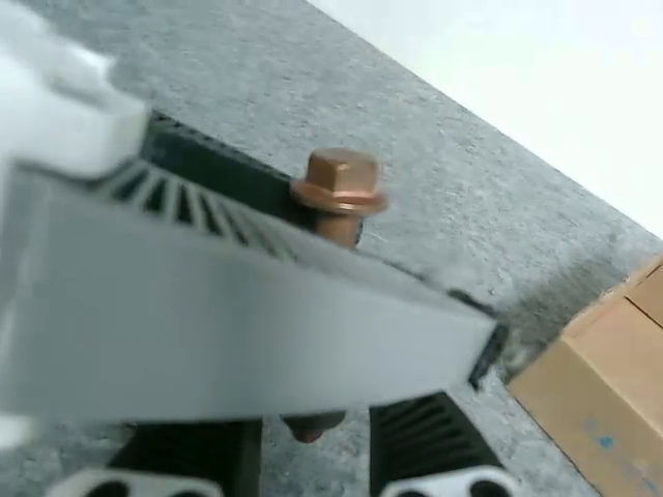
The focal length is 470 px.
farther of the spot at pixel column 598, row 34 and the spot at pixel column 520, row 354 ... the spot at pixel column 598, row 34
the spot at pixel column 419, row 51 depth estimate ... 50.8 centimetres
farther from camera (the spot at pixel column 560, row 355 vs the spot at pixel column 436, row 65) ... the spot at pixel column 436, row 65
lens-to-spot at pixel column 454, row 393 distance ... 23.5 centimetres
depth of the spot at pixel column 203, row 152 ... 10.8 centimetres
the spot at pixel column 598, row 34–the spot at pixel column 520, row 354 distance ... 29.7 centimetres
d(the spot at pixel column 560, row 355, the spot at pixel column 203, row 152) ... 18.5 centimetres
